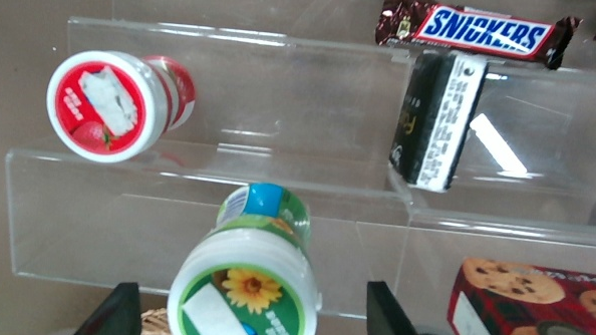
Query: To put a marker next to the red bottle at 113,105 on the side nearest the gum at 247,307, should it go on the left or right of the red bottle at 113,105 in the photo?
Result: right
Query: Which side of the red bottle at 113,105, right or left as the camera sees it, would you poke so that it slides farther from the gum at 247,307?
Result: right
